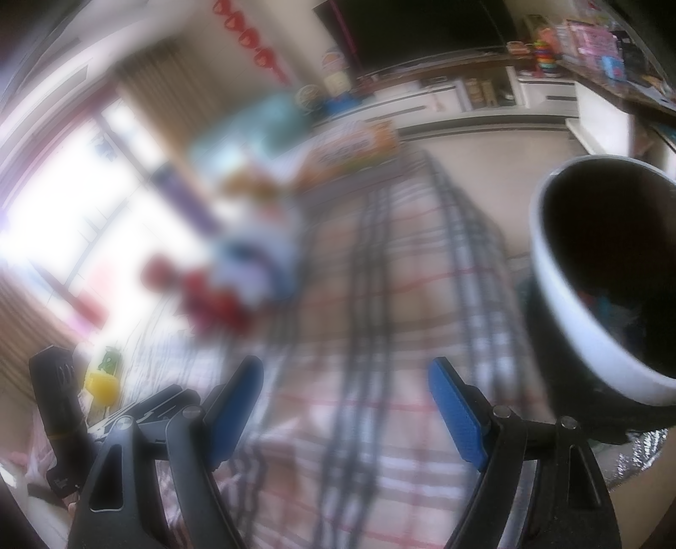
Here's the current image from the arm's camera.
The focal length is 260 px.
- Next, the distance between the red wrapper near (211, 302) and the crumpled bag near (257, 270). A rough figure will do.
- ~6 cm
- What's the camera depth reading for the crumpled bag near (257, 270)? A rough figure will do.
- ~20 cm
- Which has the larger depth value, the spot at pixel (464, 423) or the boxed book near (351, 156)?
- the boxed book near (351, 156)
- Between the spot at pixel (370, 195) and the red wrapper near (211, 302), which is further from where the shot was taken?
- the spot at pixel (370, 195)
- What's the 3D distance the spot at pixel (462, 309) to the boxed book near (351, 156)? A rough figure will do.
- ~27 cm
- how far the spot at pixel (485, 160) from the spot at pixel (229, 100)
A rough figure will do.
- ~250 cm
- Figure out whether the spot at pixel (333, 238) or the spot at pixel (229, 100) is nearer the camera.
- the spot at pixel (333, 238)
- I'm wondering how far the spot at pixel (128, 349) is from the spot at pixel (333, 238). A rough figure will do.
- ~51 cm
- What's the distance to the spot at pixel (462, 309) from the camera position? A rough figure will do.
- ~13 cm
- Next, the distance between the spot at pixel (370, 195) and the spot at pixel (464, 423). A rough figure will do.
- ~24 cm
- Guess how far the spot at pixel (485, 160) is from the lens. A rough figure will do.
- ~102 cm
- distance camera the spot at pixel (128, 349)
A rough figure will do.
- ~41 cm
